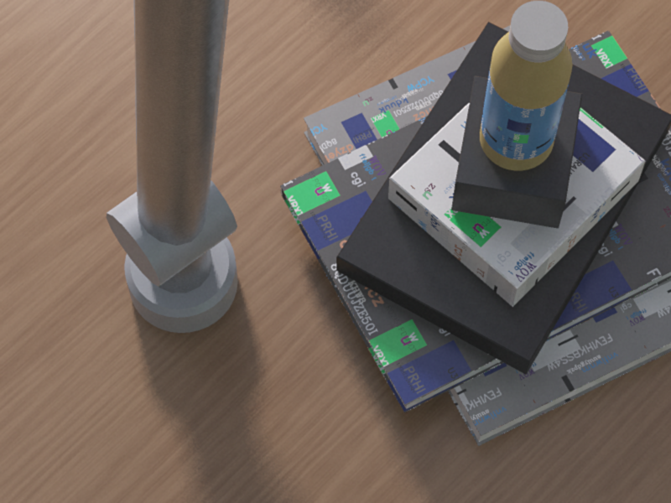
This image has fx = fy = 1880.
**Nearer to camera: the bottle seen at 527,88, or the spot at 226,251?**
The bottle seen at 527,88.

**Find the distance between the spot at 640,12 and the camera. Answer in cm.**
129.0 cm.

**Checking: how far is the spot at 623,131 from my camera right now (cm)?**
118.7 cm.

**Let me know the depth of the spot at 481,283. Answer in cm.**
114.6 cm.

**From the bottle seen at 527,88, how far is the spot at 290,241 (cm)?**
26.4 cm.

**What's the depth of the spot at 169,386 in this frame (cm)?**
118.4 cm.

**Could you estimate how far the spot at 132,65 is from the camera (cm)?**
127.3 cm.

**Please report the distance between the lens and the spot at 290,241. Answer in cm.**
122.3 cm.

